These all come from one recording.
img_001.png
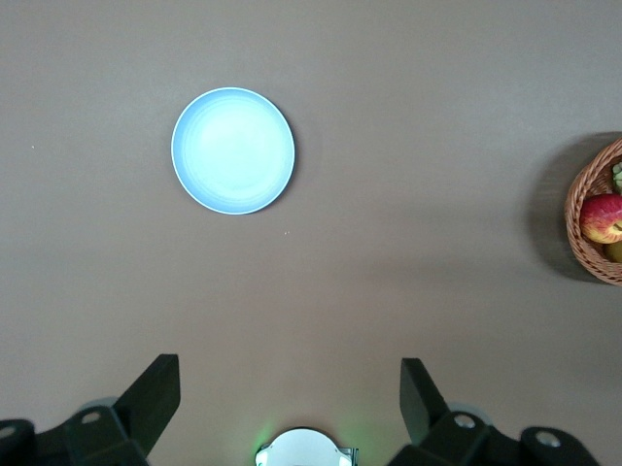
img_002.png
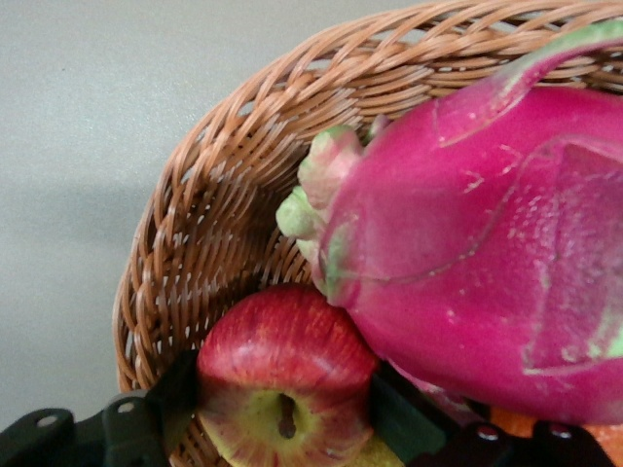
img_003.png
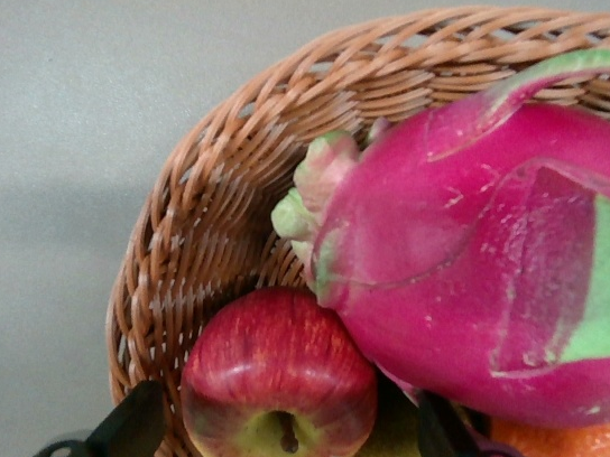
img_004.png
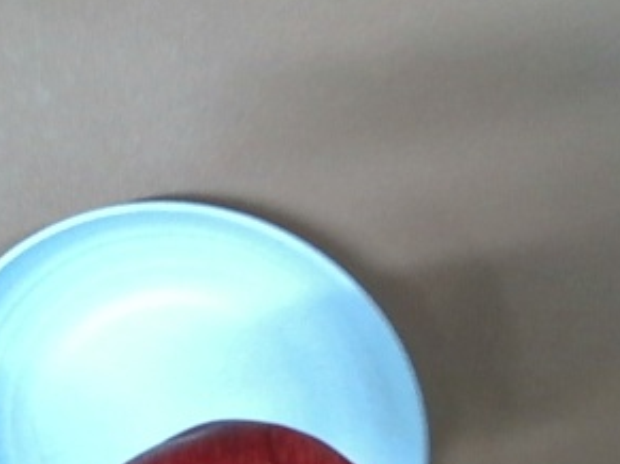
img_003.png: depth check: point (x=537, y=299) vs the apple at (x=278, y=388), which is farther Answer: the apple at (x=278, y=388)
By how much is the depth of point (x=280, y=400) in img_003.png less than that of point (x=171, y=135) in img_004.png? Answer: 18.4 cm
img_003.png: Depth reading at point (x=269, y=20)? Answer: 20.2 cm
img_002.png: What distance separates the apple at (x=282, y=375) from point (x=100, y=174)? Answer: 15.1 cm
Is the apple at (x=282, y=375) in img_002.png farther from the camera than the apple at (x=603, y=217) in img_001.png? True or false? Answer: false
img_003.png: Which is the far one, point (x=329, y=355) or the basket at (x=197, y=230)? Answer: the basket at (x=197, y=230)
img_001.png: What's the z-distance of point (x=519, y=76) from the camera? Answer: 58.2 cm
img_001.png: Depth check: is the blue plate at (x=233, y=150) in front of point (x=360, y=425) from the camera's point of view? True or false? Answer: true
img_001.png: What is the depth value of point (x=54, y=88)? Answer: 61.2 cm
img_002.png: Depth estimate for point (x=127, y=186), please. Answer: 19.9 cm
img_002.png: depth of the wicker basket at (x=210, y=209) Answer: 14.8 cm
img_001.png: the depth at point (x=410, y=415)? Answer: 13.6 cm
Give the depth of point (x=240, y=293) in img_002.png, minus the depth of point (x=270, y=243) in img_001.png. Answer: -47.8 cm
